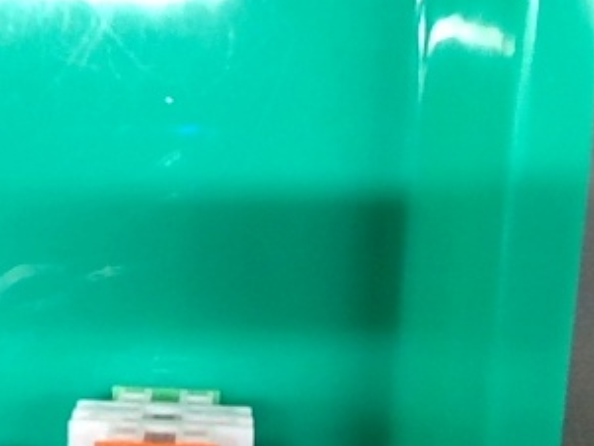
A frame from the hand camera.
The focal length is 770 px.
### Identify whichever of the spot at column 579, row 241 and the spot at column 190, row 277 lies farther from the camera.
the spot at column 190, row 277

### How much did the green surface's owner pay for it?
I can't tell from the photo what it cost.

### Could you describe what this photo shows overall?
The view is mostly a smooth, shiny green surface with a raised or angled edge on the right, and a dark shadow falls across its middle. At the bottom left, part of a whitish plastic-looking object with orange and green parts pokes into the frame. A strip of dark grey shows at the far right.

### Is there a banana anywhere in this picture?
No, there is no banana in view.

